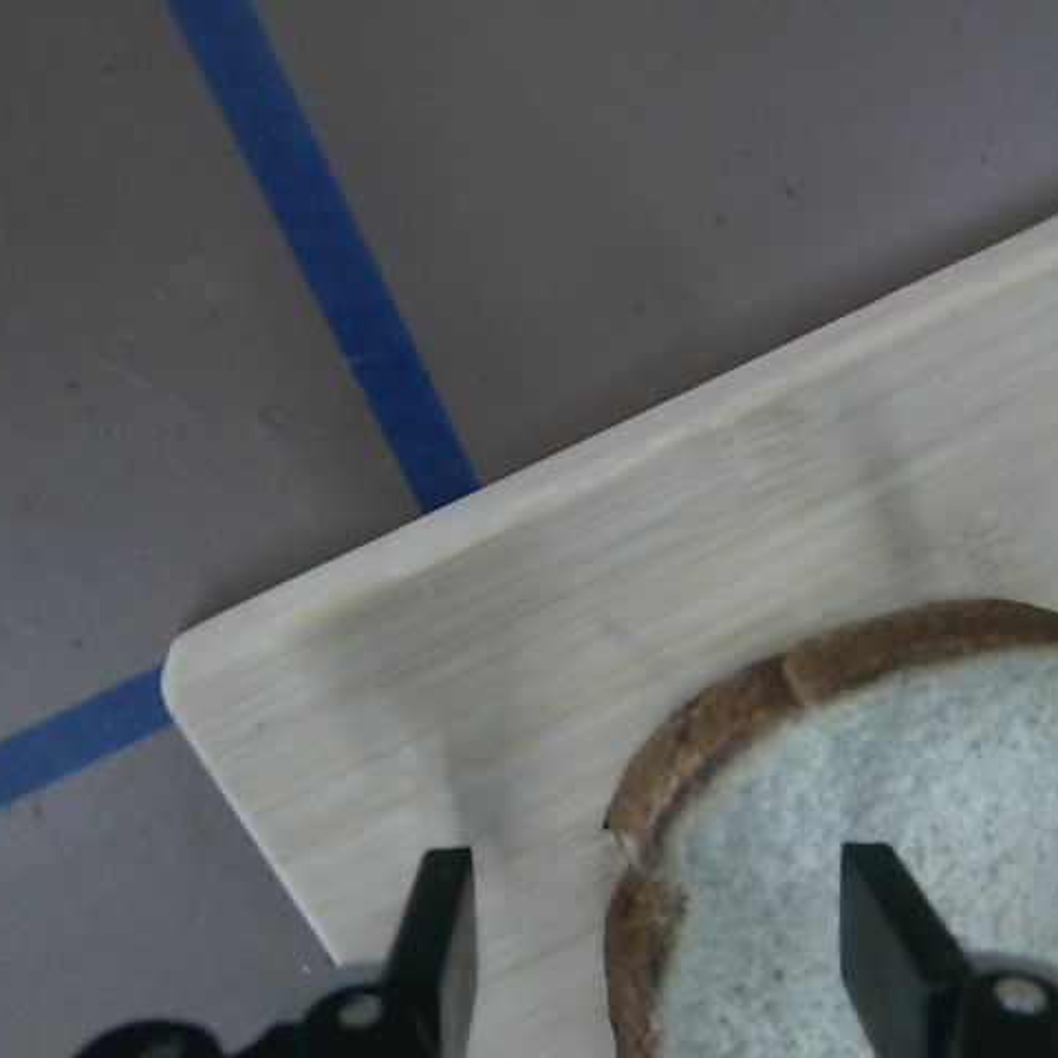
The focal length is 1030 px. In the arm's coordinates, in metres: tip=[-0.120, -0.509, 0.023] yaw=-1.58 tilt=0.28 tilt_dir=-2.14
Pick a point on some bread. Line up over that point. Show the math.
Bread: at (975, 737)
Going straight down, the gripper lands at: (655, 898)
Error right in the image ≈ 0.053 m
Error up in the image ≈ 0.022 m
Image right, in the arm's axes = (cos(yaw), sin(yaw)) = (cos(-1.58), sin(-1.58)) = (-0.009, -1.000)
Image up, in the arm's axes = (-sin(yaw), cos(yaw)) = (1.000, -0.009)
Move = error right · image right + error up · image up = 0.053 · (-0.009, -1.000) + 0.022 · (1.000, -0.009) = (0.022, -0.053) m
New position = tip + move = (-0.120, -0.509) + (0.022, -0.053) = (-0.098, -0.562) m
Distance to move = √(0.022² + (-0.053)²) = 0.057 m
Lined up before moving (within 0.02 m)? 0.057 ≥ 0.02, so no
